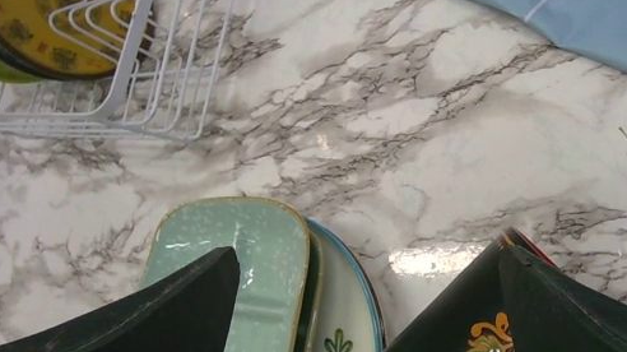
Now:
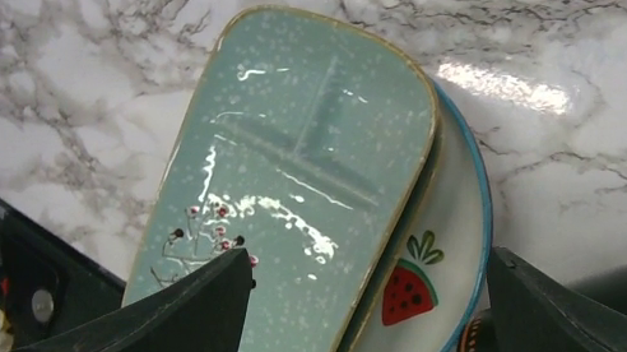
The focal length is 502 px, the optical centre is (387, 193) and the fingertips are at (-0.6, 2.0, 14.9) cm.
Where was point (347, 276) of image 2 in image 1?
out of view
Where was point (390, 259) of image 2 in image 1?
[304, 348]
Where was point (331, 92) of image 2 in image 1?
[241, 248]
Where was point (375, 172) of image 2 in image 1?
[282, 293]
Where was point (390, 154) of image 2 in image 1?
[288, 275]
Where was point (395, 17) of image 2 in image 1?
[282, 191]
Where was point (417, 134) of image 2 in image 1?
[301, 252]
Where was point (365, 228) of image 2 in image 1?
[283, 336]
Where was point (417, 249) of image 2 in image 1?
[333, 347]
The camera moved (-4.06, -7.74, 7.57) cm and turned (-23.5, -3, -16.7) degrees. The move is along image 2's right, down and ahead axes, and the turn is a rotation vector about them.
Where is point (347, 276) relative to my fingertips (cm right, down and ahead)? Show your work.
Match in image 1: out of view, so can't triangulate
Estimated depth ≈ 24.0 cm
Right of the camera = (x - centre x) · depth / focal length = (347 - 387) · 24.0 / 502 = -1.9 cm
Down from the camera = (y - centre y) · depth / focal length = (276 - 193) · 24.0 / 502 = 4.0 cm
Offset = (right, down, depth) - fingertips = (-1.9, 4.0, 24.0) - (-0.6, 2.0, 14.9) = (-1.3, 2.0, 9.1) cm
Between the fingers? no
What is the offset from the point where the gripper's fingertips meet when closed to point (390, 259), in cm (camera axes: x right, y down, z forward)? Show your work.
Match in image 1: (304, 348)
Lens distortion: small
Without the rotation = (304, 348) rotated by (23.5, 3, 16.7) degrees = (323, 114)
Shift in y = 114 - 259 = -145 px
Pixels from centre = 114 - 193 = -79 px
Depth = (focal length · move down - pixels from centre · move ahead) / shift = (502 · (-7.74) - (-79) · 7.57) / (-145) = (-3885.48 - (-598.03)) / (-145) = -3287.45 / (-145) = 22.7 cm
Right of the camera = (x - centre x) · depth / focal length = (390 - 387) · 22.7 / 502 = 0.1 cm
Down from the camera = (y - centre y) · depth / focal length = (259 - 193) · 22.7 / 502 = 3.0 cm
Offset = (right, down, depth) - fingertips = (0.1, 3.0, 22.7) - (-0.6, 2.0, 14.9) = (0.7, 1.0, 7.8) cm
Between the fingers? no
